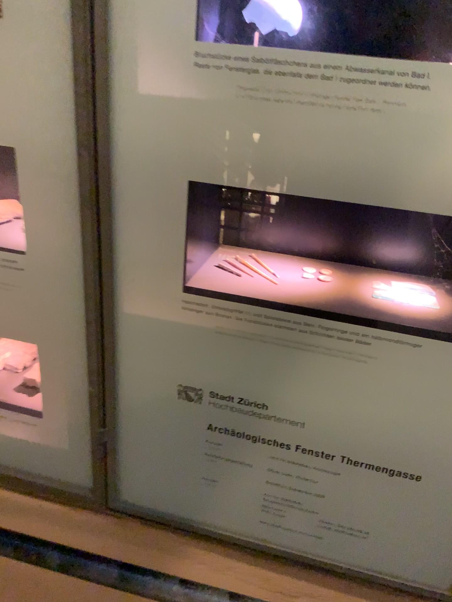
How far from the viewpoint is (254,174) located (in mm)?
591

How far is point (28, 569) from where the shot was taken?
1.04 m

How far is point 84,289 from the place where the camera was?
2.35ft

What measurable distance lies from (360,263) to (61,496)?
2.23 ft

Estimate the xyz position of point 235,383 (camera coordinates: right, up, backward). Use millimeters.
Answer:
(15, -128, -719)

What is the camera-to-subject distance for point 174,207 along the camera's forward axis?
2.06 feet

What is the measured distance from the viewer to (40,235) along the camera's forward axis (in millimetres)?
712

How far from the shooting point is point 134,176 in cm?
62

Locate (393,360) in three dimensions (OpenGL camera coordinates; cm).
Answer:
(22, -8, -65)

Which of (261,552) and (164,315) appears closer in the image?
(164,315)

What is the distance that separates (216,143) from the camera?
1.92ft

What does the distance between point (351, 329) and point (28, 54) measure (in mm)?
530

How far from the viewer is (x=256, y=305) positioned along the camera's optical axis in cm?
68

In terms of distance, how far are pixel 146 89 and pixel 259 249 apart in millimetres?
377

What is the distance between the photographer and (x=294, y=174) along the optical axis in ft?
1.90

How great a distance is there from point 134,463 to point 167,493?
78mm

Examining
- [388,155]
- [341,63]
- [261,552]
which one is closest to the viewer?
[341,63]

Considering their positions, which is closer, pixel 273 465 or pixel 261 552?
pixel 273 465

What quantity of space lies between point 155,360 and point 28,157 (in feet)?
1.08

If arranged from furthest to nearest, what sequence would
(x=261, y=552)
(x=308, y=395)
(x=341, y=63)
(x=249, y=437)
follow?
(x=261, y=552), (x=249, y=437), (x=308, y=395), (x=341, y=63)

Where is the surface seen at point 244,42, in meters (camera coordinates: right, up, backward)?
(0.03, 0.37, -0.74)

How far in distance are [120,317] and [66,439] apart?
289mm

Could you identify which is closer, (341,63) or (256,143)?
(341,63)
